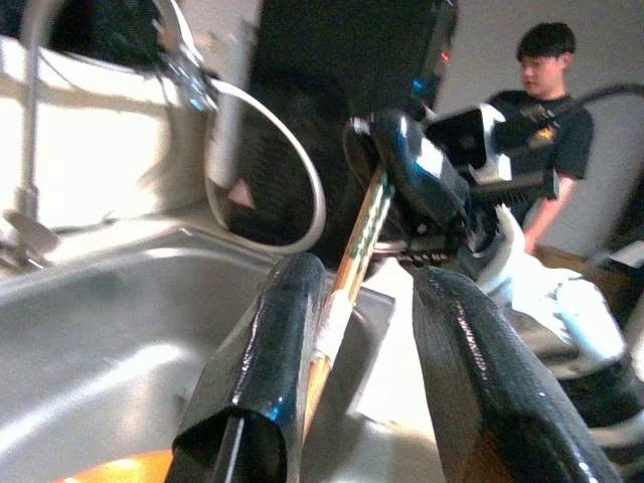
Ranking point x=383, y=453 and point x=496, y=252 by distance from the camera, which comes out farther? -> Point x=383, y=453, by depth.
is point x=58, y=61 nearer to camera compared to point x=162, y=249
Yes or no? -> yes
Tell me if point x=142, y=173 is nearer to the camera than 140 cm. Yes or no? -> yes
